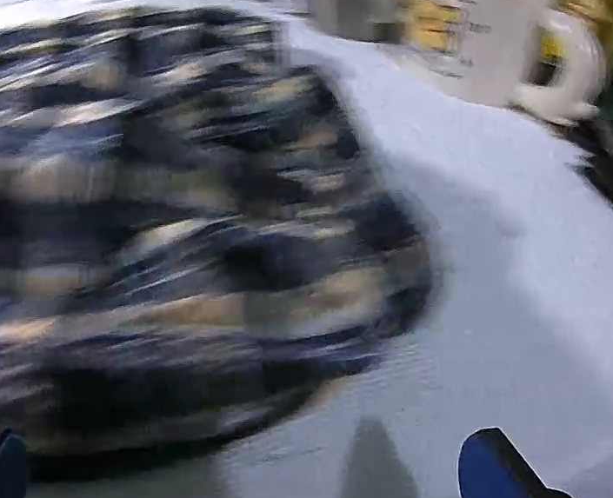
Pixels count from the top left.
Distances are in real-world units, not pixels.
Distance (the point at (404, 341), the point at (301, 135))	9 cm
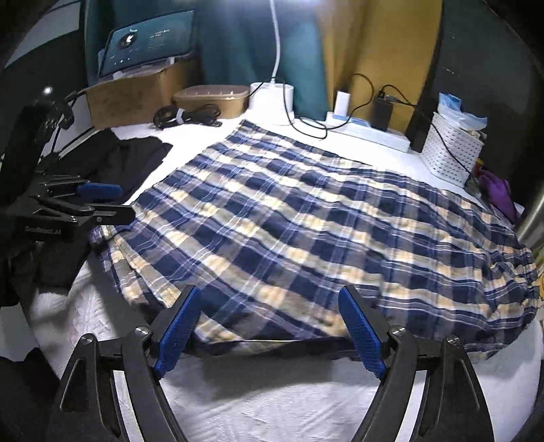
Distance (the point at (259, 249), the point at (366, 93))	42 cm
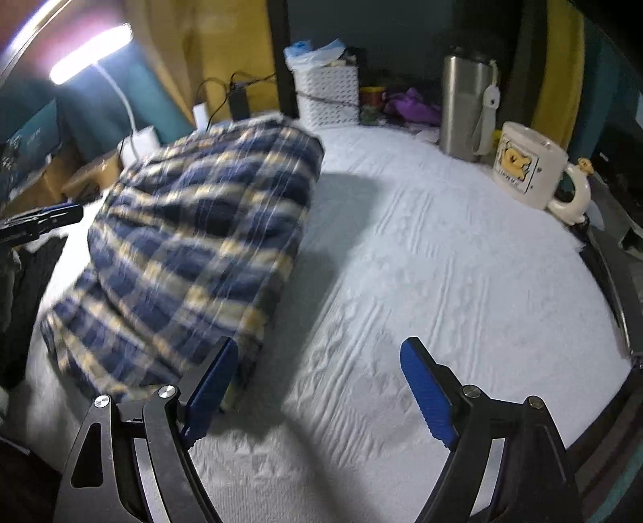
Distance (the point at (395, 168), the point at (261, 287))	22 cm
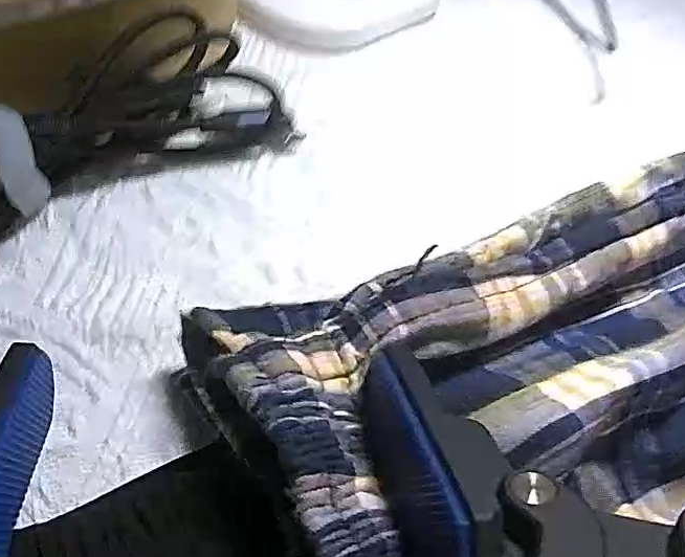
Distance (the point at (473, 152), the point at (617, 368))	12 cm
